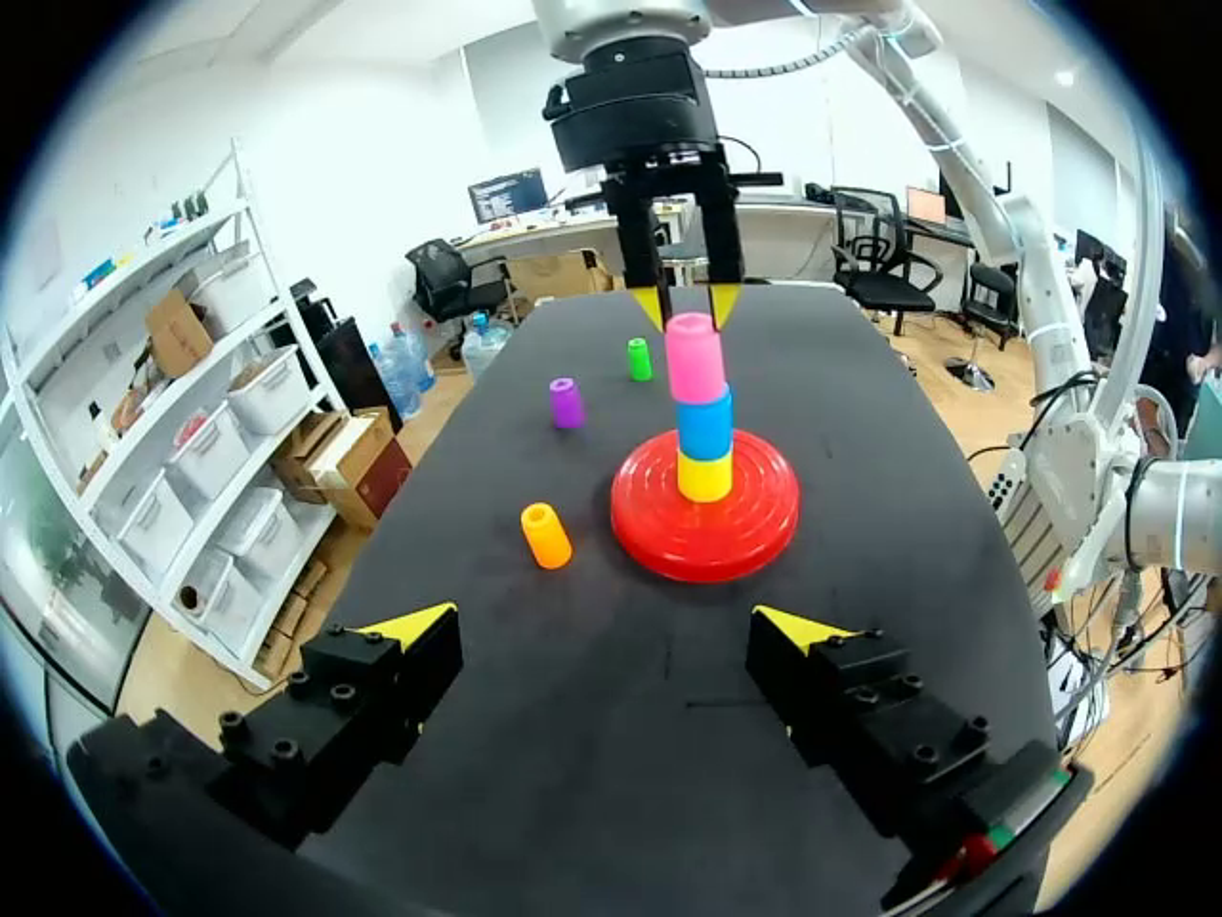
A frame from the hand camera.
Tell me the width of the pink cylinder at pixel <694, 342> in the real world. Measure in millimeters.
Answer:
37 mm
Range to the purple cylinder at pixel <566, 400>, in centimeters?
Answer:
48.9 cm
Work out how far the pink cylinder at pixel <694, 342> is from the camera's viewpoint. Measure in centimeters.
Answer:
25.4 cm
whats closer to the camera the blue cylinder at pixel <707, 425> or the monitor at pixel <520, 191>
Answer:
The blue cylinder
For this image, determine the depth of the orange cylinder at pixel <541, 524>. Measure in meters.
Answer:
0.315 m
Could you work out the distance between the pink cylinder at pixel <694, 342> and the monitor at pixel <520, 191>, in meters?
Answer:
2.977 m
